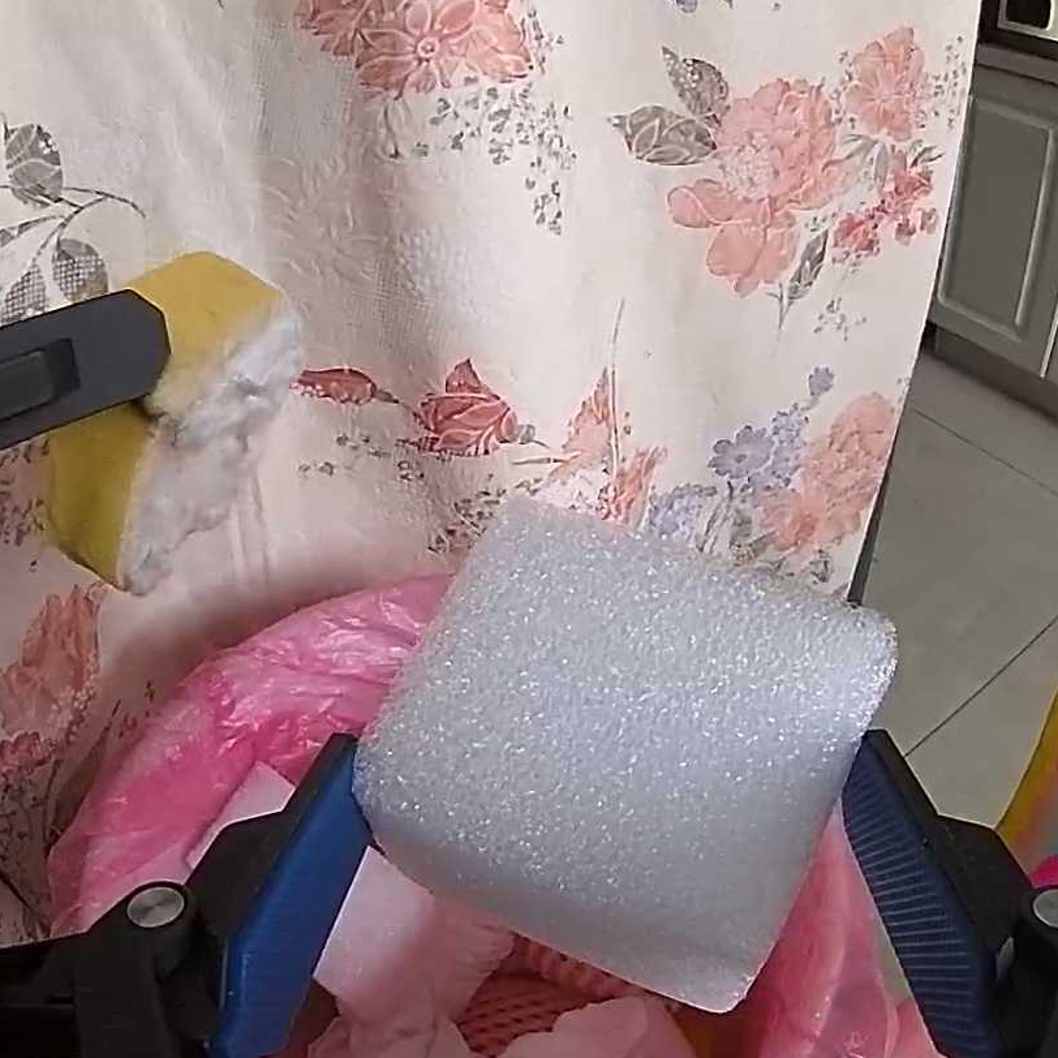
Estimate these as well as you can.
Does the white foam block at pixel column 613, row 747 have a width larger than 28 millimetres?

Yes.

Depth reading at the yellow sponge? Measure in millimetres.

Roughly 131 millimetres.

